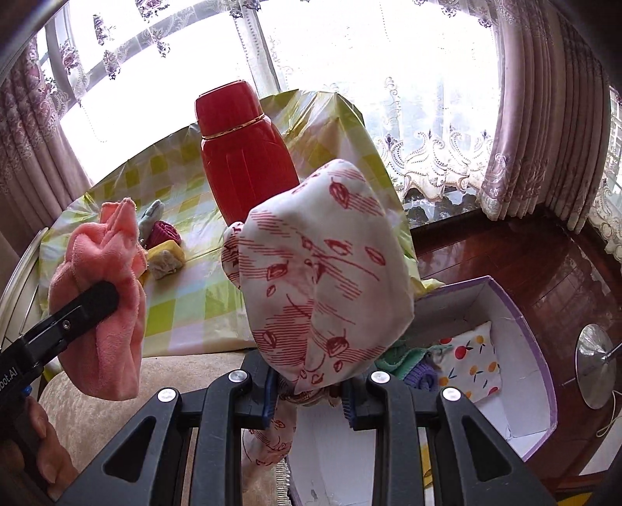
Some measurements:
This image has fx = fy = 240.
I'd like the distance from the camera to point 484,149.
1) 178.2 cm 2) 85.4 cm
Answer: 2) 85.4 cm
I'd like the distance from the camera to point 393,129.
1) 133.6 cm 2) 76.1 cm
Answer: 2) 76.1 cm
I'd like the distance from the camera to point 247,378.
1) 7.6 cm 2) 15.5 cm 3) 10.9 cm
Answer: 1) 7.6 cm
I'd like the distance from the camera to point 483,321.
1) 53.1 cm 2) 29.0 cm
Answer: 2) 29.0 cm
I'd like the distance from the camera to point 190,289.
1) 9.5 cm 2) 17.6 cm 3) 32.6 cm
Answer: 3) 32.6 cm
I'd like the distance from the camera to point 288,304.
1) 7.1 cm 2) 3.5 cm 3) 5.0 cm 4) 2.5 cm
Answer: 1) 7.1 cm
